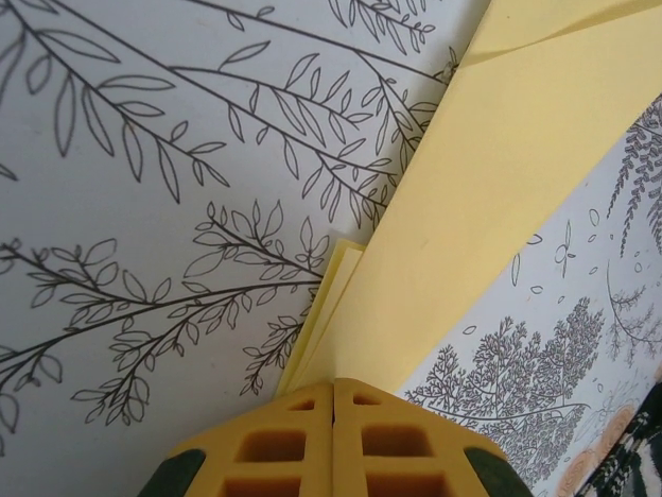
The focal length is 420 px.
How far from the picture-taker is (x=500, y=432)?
0.150m

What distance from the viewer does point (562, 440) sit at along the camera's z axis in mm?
188

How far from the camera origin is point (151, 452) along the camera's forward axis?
0.073 m

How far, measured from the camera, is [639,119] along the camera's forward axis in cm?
14.5

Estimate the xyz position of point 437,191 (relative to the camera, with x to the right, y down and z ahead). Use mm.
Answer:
(24, -13, 93)

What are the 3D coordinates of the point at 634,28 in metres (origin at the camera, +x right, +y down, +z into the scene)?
(0.084, -0.061, 0.116)

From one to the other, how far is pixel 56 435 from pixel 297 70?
0.070 m

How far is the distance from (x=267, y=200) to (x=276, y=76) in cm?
2.0

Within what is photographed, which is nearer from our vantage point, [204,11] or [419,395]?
[204,11]

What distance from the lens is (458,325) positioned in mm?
117

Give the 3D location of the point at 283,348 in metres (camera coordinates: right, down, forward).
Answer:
(-0.010, 0.020, 0.084)

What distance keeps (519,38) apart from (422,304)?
0.212ft

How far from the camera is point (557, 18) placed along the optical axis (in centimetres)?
9.9

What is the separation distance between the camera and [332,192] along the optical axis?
80 millimetres

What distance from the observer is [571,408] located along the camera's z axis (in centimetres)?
18.3

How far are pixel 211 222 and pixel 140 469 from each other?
1.81 inches

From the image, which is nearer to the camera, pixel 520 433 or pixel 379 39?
pixel 379 39

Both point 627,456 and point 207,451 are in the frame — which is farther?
point 627,456

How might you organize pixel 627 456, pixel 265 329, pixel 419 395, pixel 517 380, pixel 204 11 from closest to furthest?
1. pixel 204 11
2. pixel 265 329
3. pixel 419 395
4. pixel 517 380
5. pixel 627 456

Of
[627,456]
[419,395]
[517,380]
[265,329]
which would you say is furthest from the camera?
[627,456]

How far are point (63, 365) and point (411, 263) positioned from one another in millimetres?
69

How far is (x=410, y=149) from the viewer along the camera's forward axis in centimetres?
8.9
